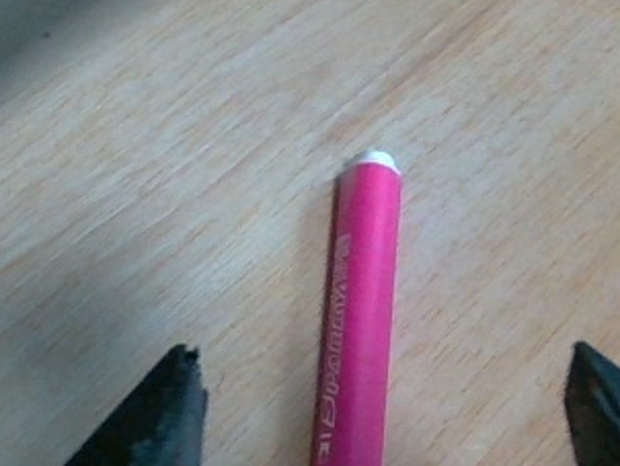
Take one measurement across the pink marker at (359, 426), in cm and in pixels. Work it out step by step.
Physical size ≈ 1.6 cm
Edge pixels: (315, 423), (385, 428)
Size in the image = √((385 - 315)² + (428 - 423)²) = 70 px
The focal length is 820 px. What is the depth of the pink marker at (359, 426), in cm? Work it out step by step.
Distance from the camera = focal length · physical size / size in the image = 820 · 1.6 / 70 = 18.7 cm
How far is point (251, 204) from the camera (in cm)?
22.8
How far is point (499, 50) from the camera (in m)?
0.25
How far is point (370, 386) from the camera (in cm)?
19.5
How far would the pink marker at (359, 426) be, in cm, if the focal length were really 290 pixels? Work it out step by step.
Distance from the camera = focal length · physical size / size in the image = 290 · 1.6 / 70 = 6.6 cm
